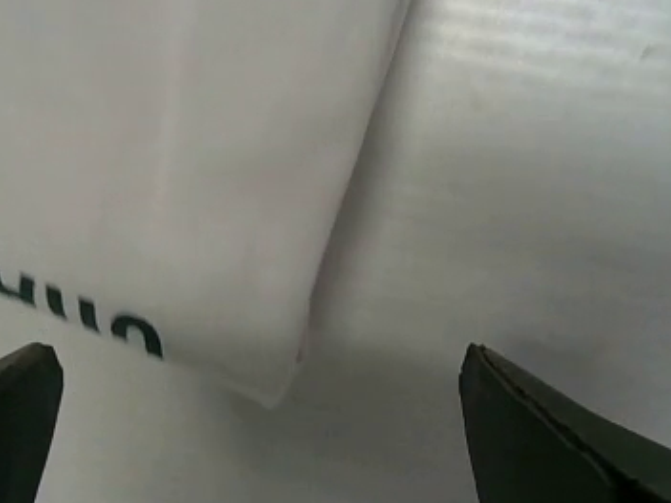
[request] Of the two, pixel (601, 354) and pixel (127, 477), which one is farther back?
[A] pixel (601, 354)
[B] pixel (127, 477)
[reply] B
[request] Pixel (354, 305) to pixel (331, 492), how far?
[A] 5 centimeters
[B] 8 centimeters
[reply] A
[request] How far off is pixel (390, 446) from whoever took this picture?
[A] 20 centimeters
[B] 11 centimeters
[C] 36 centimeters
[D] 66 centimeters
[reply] A
